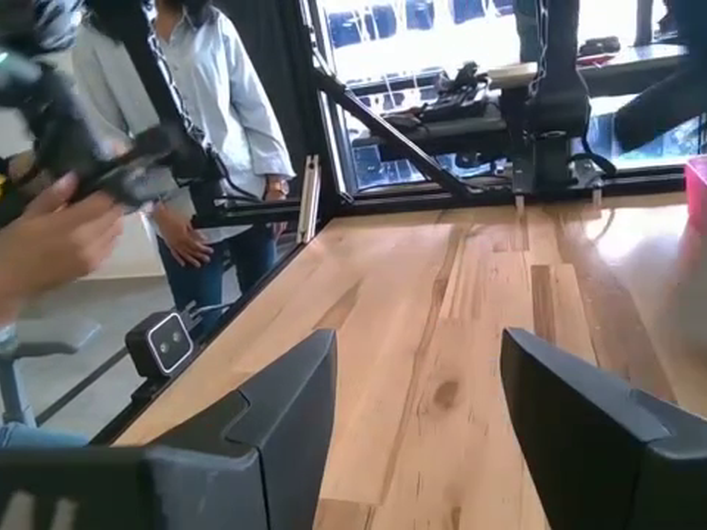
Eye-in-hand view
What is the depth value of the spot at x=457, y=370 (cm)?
37.4 centimeters
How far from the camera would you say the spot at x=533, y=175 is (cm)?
69.8 centimeters
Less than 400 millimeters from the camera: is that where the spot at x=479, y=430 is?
yes
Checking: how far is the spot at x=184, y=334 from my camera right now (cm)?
44.1 centimeters
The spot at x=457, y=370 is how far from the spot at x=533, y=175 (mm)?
429 millimeters
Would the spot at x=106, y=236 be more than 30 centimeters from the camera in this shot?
yes
